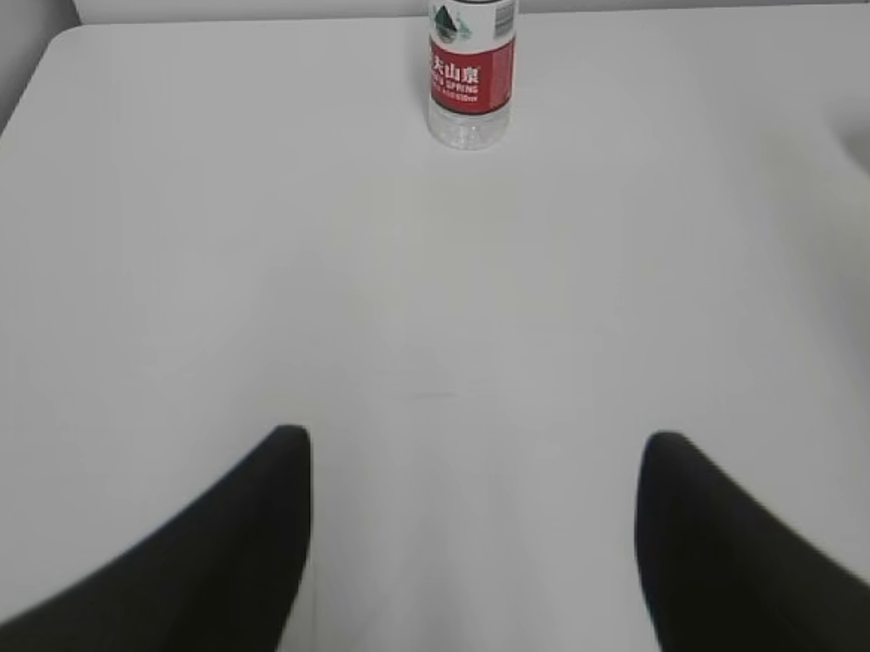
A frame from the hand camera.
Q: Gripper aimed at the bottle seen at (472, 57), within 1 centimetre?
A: nope
